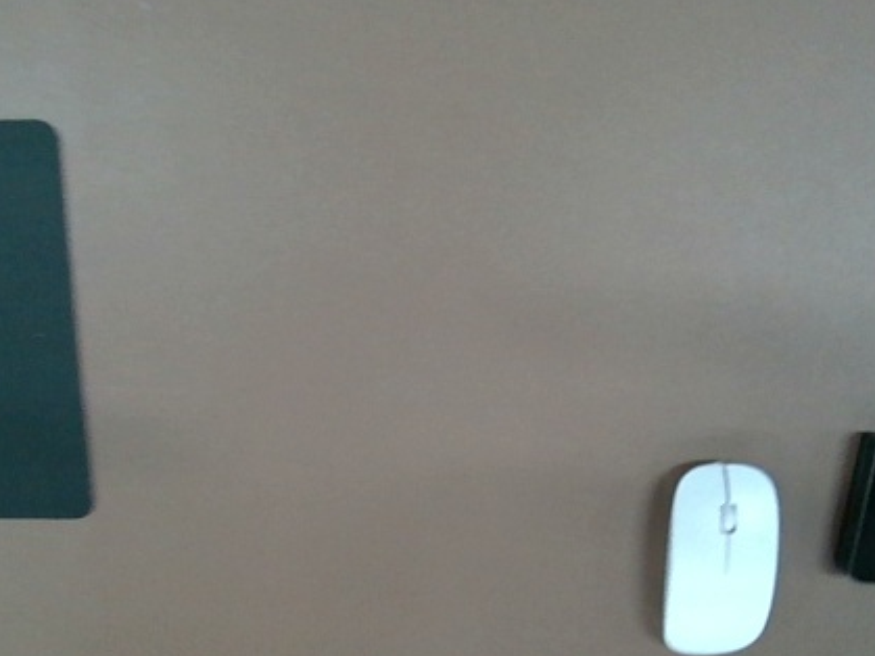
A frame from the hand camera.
[request] Edge to edge, how wide is the mouse? A rough figure will do. Answer in a sentence.
[reply] Width-wise, the mouse comes in at 6 centimetres.
[request] What's the camera's distance to the mouse? A rough figure will do. Answer in a sentence.
[reply] The estimated depth of the mouse from the camera is 43 centimetres.
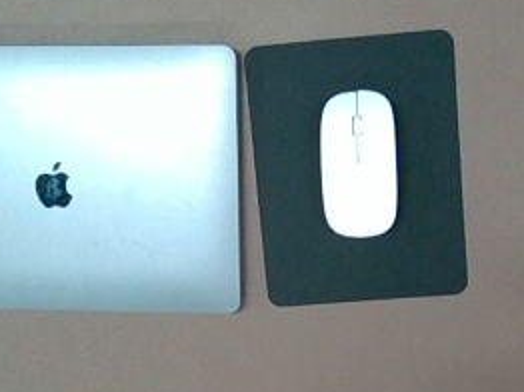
[request] Edge to edge, how wide is the white mouse at (359, 125)? A rough figure will do. Answer in a sentence.
[reply] Width-wise, the white mouse at (359, 125) comes in at 6 centimetres.
[request] What's the camera's distance to the white mouse at (359, 125)? A rough figure will do. Answer in a sentence.
[reply] The estimated depth of the white mouse at (359, 125) from the camera is 60 centimetres.
